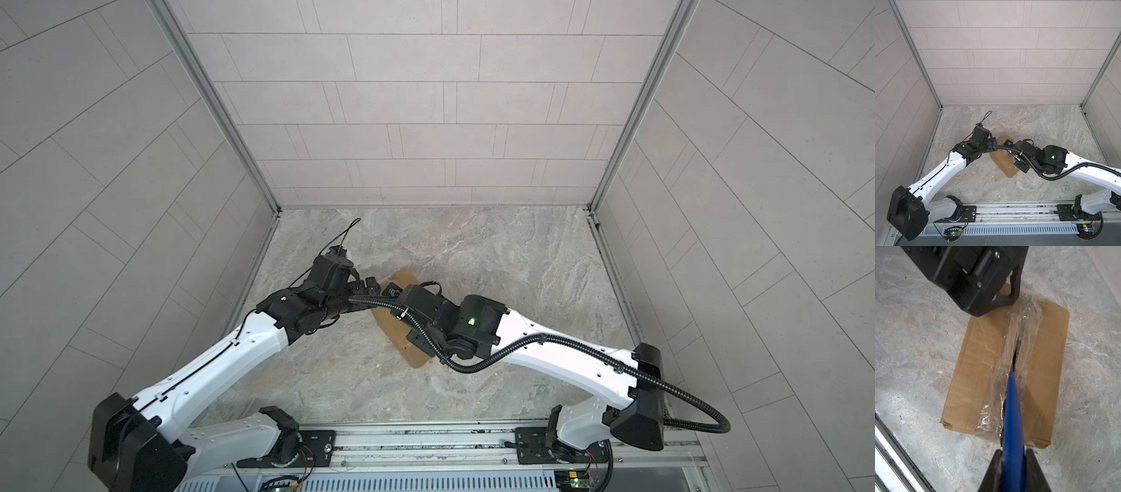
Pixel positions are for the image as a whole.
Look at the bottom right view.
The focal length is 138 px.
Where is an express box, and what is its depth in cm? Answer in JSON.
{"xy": [974, 373], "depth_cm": 15.6}
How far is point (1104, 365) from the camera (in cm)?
41.9
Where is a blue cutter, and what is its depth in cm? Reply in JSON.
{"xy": [1013, 408], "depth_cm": 9.7}
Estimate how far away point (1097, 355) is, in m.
0.418
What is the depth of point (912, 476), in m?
0.256
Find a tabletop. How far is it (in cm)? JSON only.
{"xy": [1098, 373], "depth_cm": 40.9}
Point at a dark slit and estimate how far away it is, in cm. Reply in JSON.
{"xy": [1016, 355], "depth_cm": 16.9}
